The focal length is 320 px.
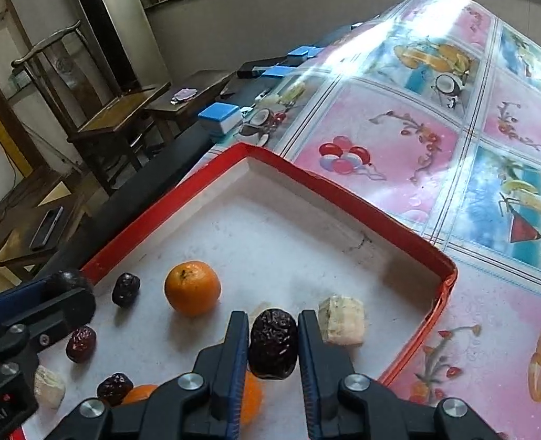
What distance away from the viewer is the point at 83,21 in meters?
1.268

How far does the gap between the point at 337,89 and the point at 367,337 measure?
0.805 feet

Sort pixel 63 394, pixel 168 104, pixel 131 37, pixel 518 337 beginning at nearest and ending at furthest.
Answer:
pixel 518 337, pixel 63 394, pixel 168 104, pixel 131 37

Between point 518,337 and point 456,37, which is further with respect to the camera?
point 456,37

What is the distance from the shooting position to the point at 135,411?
6.7cm

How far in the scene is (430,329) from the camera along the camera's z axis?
5.62 inches

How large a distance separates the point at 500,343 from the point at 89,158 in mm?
1752

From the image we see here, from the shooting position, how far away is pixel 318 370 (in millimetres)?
81

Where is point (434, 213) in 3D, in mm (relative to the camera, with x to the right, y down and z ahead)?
(127, -7, 227)

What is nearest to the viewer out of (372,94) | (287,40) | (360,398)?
(360,398)

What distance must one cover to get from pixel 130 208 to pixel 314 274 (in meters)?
0.203

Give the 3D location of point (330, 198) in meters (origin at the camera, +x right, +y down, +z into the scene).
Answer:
(0.042, -0.015, 0.226)

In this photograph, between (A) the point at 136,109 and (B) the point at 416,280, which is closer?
(B) the point at 416,280

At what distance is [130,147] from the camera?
1266mm

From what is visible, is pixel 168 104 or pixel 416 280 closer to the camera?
pixel 416 280

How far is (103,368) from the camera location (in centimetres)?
19.0

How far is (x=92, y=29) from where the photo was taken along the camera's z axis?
1.320 metres

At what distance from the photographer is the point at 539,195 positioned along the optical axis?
210 mm

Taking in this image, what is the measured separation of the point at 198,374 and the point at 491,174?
282 mm

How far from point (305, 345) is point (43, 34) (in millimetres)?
2112

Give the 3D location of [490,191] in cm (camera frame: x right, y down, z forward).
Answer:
(18.5, -2.7, 22.6)

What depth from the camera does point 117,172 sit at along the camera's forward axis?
1634 mm

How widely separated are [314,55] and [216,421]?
15.89 inches
